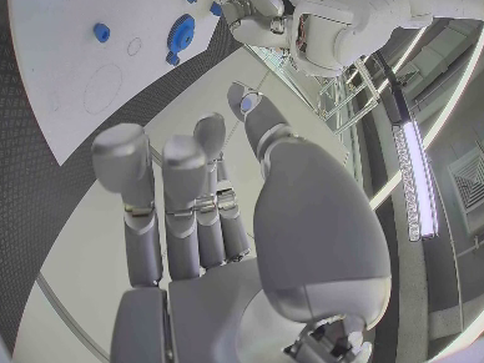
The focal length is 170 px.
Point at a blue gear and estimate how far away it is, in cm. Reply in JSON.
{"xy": [180, 36], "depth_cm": 24.8}
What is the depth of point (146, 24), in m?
0.174
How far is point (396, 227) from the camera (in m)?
1.769
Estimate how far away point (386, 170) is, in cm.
222.2
